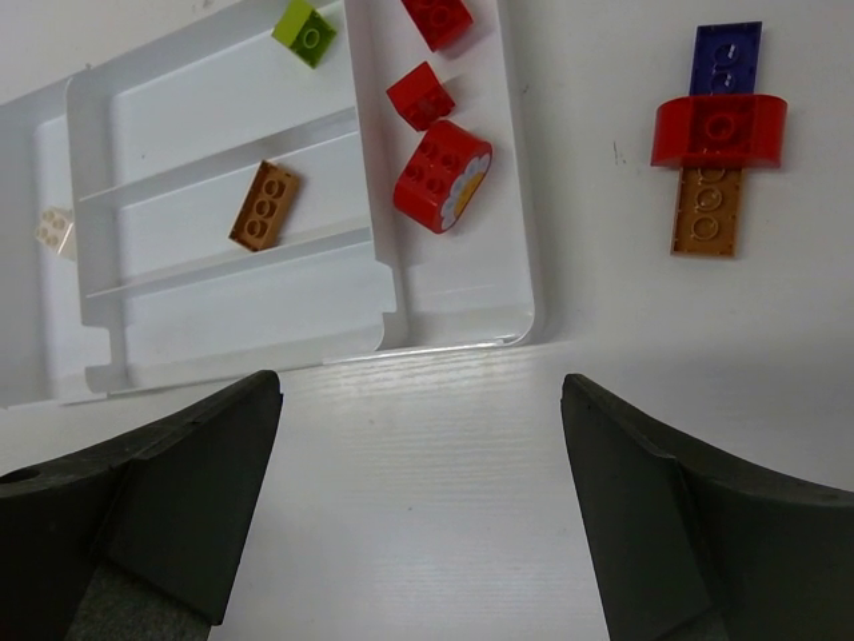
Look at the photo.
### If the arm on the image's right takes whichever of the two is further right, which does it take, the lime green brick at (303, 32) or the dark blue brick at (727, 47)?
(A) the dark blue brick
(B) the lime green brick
(A) the dark blue brick

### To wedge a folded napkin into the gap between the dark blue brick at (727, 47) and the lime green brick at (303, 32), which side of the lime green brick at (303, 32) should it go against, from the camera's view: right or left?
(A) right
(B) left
(A) right

